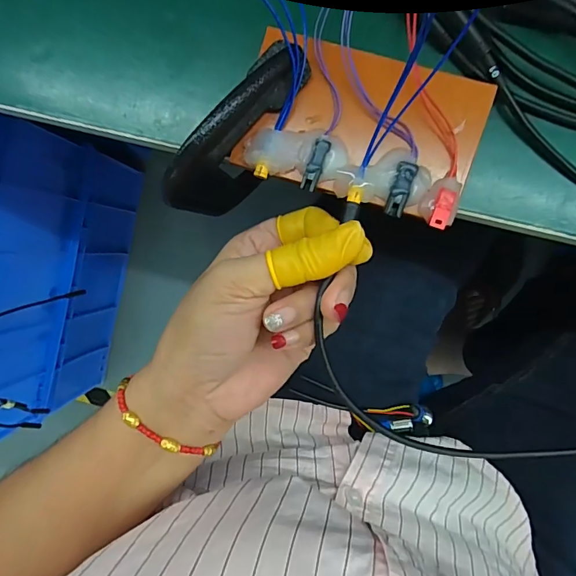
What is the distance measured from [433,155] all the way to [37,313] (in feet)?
2.343

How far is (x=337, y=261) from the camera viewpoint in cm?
20.8

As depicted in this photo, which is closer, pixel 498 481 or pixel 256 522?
pixel 256 522

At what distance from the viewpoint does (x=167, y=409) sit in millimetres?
226

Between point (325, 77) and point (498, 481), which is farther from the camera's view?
point (498, 481)

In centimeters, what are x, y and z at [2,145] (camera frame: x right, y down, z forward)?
(-37.6, -18.8, 58.8)

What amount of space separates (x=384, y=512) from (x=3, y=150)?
2.059 feet

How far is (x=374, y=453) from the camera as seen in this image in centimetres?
32.4

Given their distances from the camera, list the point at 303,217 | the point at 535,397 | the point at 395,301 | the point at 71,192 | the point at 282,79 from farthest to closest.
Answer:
the point at 71,192
the point at 535,397
the point at 395,301
the point at 303,217
the point at 282,79

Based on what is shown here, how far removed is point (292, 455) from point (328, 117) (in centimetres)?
22.8

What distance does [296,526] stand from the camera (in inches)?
8.51

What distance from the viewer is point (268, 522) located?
215mm

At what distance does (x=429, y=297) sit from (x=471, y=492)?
0.498 feet

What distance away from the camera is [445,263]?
371mm

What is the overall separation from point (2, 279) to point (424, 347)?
2.014 ft

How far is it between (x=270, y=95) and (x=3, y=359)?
2.209ft

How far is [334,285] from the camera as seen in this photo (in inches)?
8.44

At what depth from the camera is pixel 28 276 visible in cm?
71.7

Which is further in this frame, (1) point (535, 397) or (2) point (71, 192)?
(2) point (71, 192)

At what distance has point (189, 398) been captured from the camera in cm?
22.3

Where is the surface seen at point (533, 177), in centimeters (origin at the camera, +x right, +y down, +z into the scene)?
(12.6, -5.6, 22.8)

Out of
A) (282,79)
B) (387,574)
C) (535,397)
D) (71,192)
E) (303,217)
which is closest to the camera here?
(387,574)

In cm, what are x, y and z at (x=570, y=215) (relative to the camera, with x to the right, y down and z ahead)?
(14.4, -3.7, 22.6)
